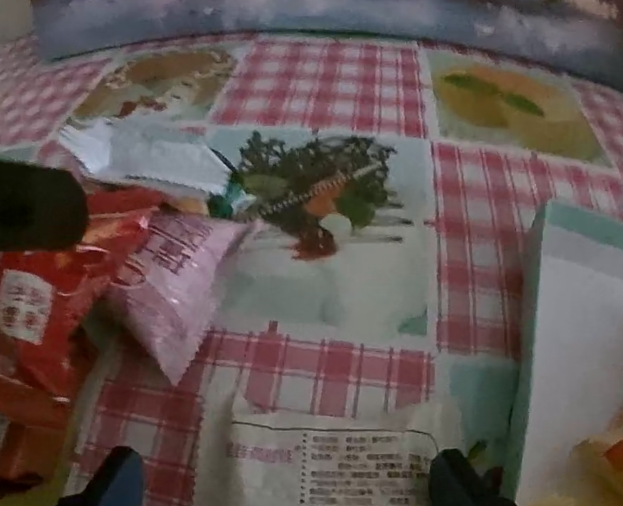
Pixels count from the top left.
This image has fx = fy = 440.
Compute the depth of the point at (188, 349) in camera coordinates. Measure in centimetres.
approx. 14.1 cm

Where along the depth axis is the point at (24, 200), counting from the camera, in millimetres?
approx. 66 mm

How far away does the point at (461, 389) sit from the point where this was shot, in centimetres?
approx. 14.1 cm

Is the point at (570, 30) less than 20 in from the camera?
yes

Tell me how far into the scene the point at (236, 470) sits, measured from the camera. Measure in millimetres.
approx. 108 mm

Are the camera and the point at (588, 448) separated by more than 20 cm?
no

